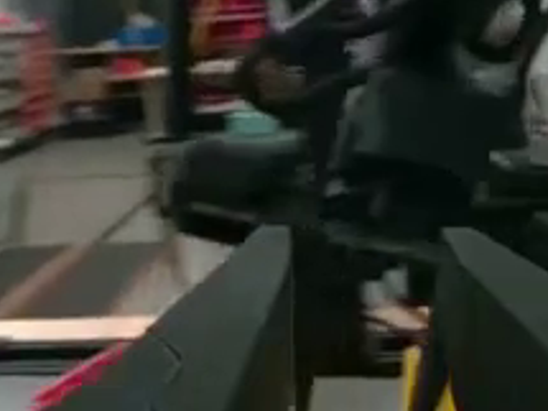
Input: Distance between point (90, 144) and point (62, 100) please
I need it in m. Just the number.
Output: 0.37
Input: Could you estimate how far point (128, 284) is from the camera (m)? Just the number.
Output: 3.37
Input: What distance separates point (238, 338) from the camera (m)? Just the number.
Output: 0.07
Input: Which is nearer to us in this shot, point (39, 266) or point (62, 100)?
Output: point (39, 266)
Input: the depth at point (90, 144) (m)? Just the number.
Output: 5.30
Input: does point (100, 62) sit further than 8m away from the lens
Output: no
